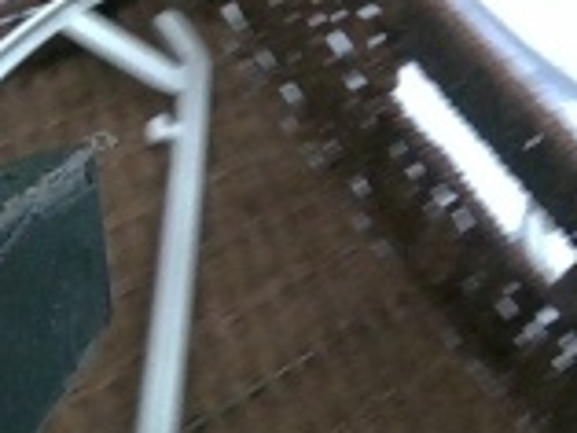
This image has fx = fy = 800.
depth of the spot at (200, 236): 29.8 cm.
depth of the spot at (130, 53): 30.8 cm.
depth of the basket floor at (358, 423): 26.7 cm.
depth of the spot at (53, 365): 8.4 cm.
depth of the spot at (497, 365): 26.7 cm.
depth of the spot at (538, 251): 22.0 cm.
the spot at (60, 343) depth estimate: 8.4 cm.
